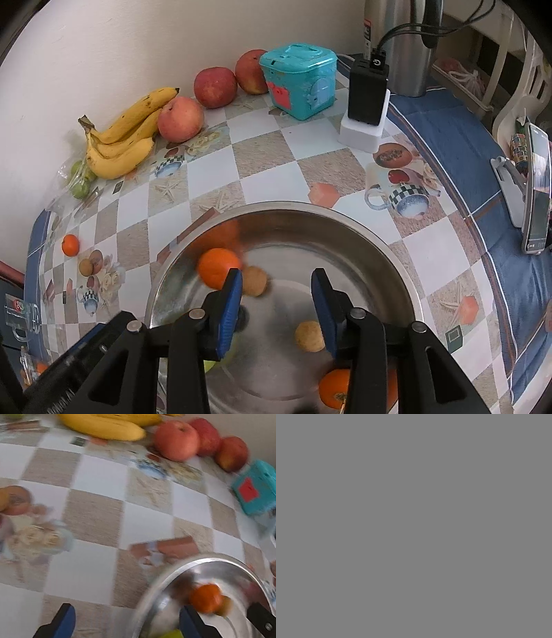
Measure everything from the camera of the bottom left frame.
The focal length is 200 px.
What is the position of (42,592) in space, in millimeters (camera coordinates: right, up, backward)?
(-89, -60, -158)

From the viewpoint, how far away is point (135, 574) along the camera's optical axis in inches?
7.85

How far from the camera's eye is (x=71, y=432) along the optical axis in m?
0.27

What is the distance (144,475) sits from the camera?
0.27 metres

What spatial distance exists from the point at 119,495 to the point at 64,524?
0.08 metres

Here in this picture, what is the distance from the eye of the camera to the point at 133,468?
0.27 metres

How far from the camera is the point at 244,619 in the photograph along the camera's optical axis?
221 millimetres

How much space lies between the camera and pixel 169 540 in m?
0.23

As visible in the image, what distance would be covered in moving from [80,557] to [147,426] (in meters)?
0.26

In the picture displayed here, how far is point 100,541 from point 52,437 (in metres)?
0.18

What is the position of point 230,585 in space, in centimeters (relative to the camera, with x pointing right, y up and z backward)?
(12.3, -7.5, -22.8)

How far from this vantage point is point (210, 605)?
0.18 metres

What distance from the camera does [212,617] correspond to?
0.21 metres

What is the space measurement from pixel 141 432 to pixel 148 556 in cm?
19.4

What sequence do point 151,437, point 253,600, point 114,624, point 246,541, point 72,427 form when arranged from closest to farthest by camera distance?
point 114,624
point 253,600
point 72,427
point 246,541
point 151,437

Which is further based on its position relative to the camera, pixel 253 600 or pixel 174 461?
pixel 174 461

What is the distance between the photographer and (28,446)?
227 mm

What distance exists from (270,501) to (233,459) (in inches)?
4.38

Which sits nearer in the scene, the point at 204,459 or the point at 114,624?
the point at 114,624

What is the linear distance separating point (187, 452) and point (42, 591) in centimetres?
27.3

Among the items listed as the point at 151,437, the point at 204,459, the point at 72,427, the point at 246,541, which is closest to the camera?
the point at 72,427

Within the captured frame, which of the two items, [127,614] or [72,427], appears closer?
[127,614]

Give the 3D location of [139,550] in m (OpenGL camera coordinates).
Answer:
(0.002, -0.027, -0.214)
